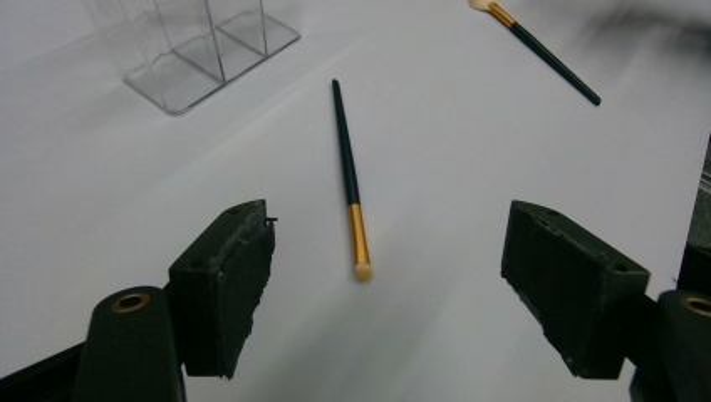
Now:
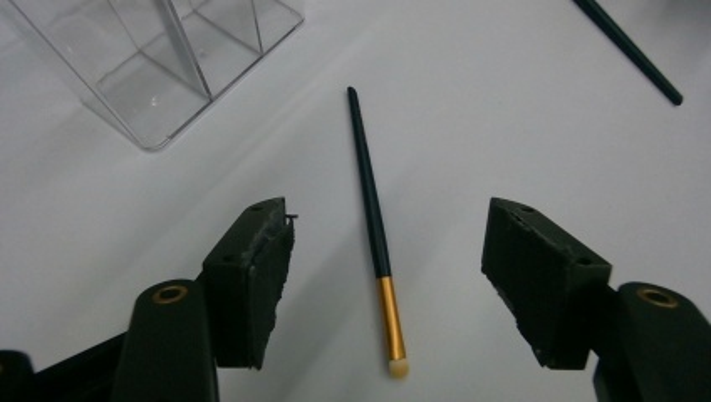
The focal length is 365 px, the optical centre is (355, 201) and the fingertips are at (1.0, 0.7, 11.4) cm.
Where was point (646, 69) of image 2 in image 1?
[568, 76]
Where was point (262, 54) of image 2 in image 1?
[266, 56]
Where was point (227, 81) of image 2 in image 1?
[237, 72]
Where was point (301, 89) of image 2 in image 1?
[295, 81]
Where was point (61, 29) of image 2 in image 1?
[115, 34]
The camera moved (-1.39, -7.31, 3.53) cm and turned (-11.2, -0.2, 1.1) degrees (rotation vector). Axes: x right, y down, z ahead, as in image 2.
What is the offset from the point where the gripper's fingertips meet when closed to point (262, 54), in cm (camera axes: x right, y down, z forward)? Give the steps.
Same point in image 1: (266, 56)
Lens distortion: small
With the camera's turn undone = (266, 56) rotated by (11.2, 0.2, -1.1) degrees = (254, -33)
Shift in y = -33 - 54 = -87 px
Pixels from centre = -33 - 201 = -234 px
Depth = (focal length * move down - pixels from centre * move ahead) / shift = (365 * (-7.31) - (-234) * 3.53) / (-87) = (-2668.15 - (-826.02)) / (-87) = -1842.13 / (-87) = 21.2 cm
Right of the camera = (x - centre x) * depth / focal length = (262 - 355) * 21.2 / 365 = -5.4 cm
Down from the camera = (y - centre y) * depth / focal length = (54 - 201) * 21.2 / 365 = -8.5 cm
Offset = (right, down, depth) - fingertips = (-5.4, -8.5, 21.2) - (1.0, 0.7, 11.4) = (-6.4, -9.2, 9.8) cm
Between the fingers? no
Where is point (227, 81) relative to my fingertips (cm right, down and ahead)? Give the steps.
Same point in image 1: (237, 72)
Lens distortion: small
With the camera's turn undone = (237, 72) rotated by (11.2, 0.2, -1.1) degrees = (224, -13)
Shift in y = -13 - 81 = -94 px
Pixels from centre = -13 - 201 = -214 px
Depth = (focal length * move down - pixels from centre * move ahead) / shift = (365 * (-7.31) - (-214) * 3.53) / (-94) = (-2668.15 - (-755.42)) / (-94) = -1912.73 / (-94) = 20.3 cm
Right of the camera = (x - centre x) * depth / focal length = (227 - 355) * 20.3 / 365 = -7.1 cm
Down from the camera = (y - centre y) * depth / focal length = (81 - 201) * 20.3 / 365 = -6.7 cm
Offset = (right, down, depth) - fingertips = (-7.1, -6.7, 20.3) - (1.0, 0.7, 11.4) = (-8.1, -7.4, 8.9) cm
Between the fingers? no
